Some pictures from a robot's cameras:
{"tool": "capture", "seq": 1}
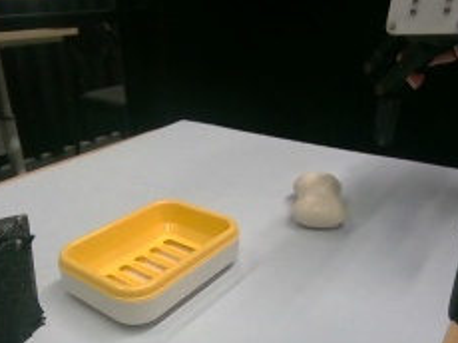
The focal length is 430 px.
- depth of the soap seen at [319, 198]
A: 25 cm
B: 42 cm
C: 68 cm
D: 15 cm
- B: 42 cm
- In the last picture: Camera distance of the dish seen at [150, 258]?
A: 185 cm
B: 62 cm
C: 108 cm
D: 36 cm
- D: 36 cm
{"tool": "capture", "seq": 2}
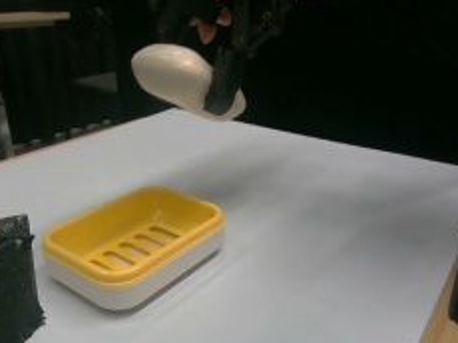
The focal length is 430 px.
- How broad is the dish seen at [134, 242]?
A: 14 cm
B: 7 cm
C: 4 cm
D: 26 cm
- A: 14 cm
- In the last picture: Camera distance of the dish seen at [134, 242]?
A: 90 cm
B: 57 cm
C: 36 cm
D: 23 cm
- C: 36 cm
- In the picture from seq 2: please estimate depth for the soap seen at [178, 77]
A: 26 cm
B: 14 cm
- A: 26 cm
